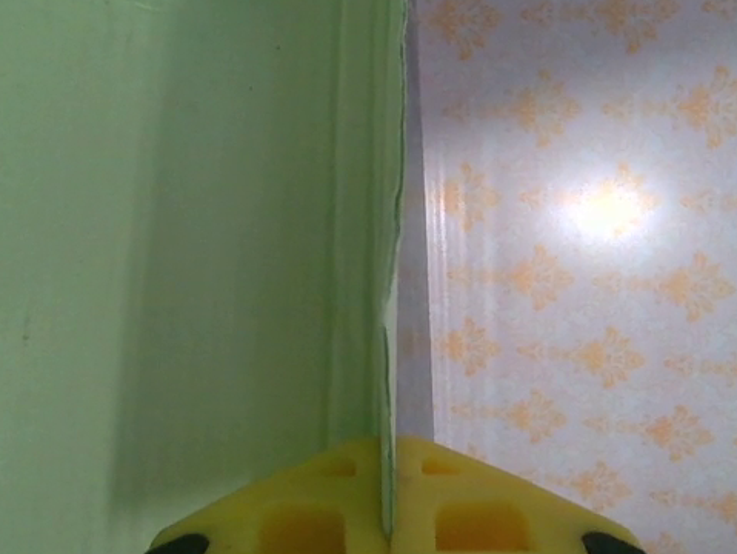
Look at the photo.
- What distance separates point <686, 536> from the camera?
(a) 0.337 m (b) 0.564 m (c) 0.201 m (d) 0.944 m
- (b)
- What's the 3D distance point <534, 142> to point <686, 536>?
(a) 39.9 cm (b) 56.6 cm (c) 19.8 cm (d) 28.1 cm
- (a)
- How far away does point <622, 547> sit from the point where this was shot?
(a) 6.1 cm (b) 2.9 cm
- (a)
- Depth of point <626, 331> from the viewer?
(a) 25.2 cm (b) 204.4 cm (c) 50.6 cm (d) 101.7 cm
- (c)
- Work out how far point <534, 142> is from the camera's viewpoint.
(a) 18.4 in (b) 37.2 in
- (a)
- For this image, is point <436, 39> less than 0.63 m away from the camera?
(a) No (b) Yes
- (b)
